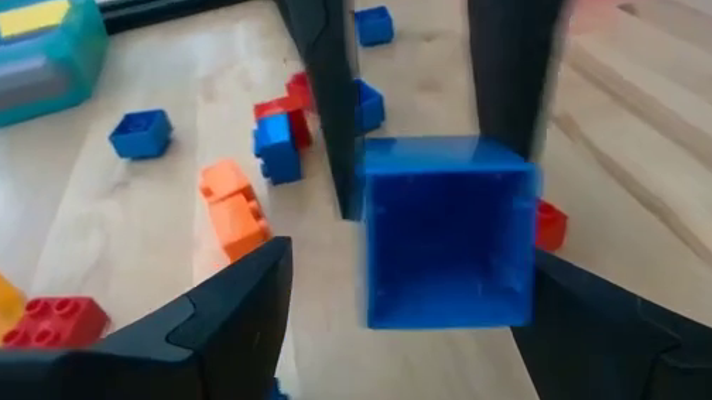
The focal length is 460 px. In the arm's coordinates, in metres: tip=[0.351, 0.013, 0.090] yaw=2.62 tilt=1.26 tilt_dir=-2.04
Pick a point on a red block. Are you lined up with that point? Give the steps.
Red block: pixel (64, 321)
Going straight down, the gripper lands at: (400, 263)
Offset right in the image ≈ -0.161 m
Offset up in the image ≈ 0.053 m (measured in the arm's xy plane; from this camera angle, the point appears below the landing spot)
Image right, in the arm's axes = (cos(yaw), sin(yaw)) = (cos(2.62), sin(2.62)) = (-0.867, 0.498)
Image up, in the arm's axes = (-sin(yaw), cos(yaw)) = (-0.498, -0.867)
Move = offset right × image right + offset up × image up = -0.161 × (-0.867, 0.498) + 0.053 × (-0.498, -0.867) = (0.113, -0.126) m
Goal = tip + move = (0.351, 0.013) + (0.113, -0.126) = (0.464, -0.113) m
Distance to move = √(0.113² + (-0.126)²) = 0.169 m
Lined up (within 0.02 m)? 0.169 ≥ 0.02, so no
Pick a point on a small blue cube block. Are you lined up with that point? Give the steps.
Small blue cube block: pixel (139, 137)
Going straight down, the gripper lands at: (400, 263)
Offset right in the image ≈ -0.176 m
Offset up in the image ≈ 0.199 m
Image right, in the arm's axes = (cos(yaw), sin(yaw)) = (cos(2.62), sin(2.62)) = (-0.867, 0.498)
Image up, in the arm's axes = (-sin(yaw), cos(yaw)) = (-0.498, -0.867)
Move = offset right × image right + offset up × image up = -0.176 × (-0.867, 0.498) + 0.199 × (-0.498, -0.867) = (0.053, -0.260) m
Goal = tip + move = (0.351, 0.013) + (0.053, -0.260) = (0.404, -0.247) m
Distance to move = √(0.053² + (-0.260)²) = 0.265 m
Lined up (within 0.02 m)? 0.265 ≥ 0.02, so no
